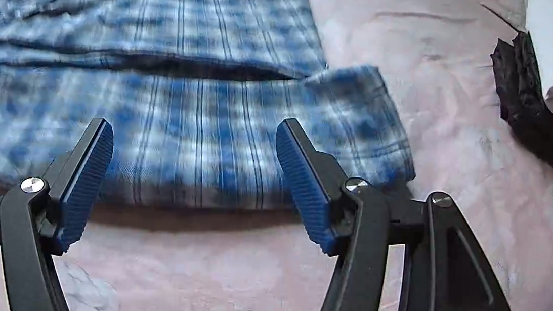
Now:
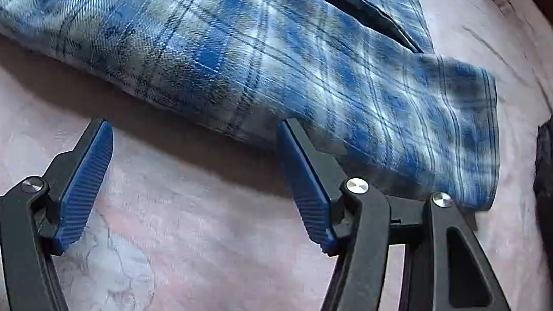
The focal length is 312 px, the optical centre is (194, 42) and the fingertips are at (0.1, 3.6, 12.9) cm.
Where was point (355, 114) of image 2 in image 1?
[224, 163]
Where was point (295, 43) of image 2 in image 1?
[174, 129]
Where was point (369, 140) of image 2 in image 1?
[238, 178]
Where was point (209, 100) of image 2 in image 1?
[116, 189]
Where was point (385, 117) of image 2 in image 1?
[260, 153]
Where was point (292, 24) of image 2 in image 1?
[174, 114]
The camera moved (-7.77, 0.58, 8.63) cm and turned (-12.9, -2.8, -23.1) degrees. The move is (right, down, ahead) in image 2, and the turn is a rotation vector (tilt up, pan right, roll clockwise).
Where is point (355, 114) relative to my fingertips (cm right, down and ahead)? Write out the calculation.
Same point in image 1: (224, 163)
Lens distortion: too large to triangulate
Depth ≈ 14.3 cm
Right of the camera ≈ 8.4 cm
Down from the camera ≈ 3.8 cm
Offset = (right, down, depth) - fingertips = (8.4, 3.8, 14.3) - (0.1, 3.6, 12.9) = (8.3, 0.2, 1.4) cm
If I closed now, would that point be between the fingertips? no
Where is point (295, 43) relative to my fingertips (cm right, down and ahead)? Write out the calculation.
Same point in image 1: (174, 129)
Lens distortion: small
Without the rotation = (174, 129) rotated by (12.9, 2.8, 23.1) degrees = (172, 47)
Disparity in x = 172 - 295 = -123 px
Pixels from centre = 172 - 194 = -22 px
Depth = (focal length × move right - pixels from centre × move ahead) / disparity = (312 × (-7.77) - (-22) × 8.63) / (-123) = (-2424.24 - (-189.86)) / (-123) = -2234.38 / (-123) = 18.2 cm
Right of the camera ≈ 6.1 cm
Down from the camera ≈ 0.1 cm
Offset = (right, down, depth) - fingertips = (6.1, 0.1, 18.2) - (0.1, 3.6, 12.9) = (6.0, -3.5, 5.3) cm
If I closed now, would that point be between the fingertips? no
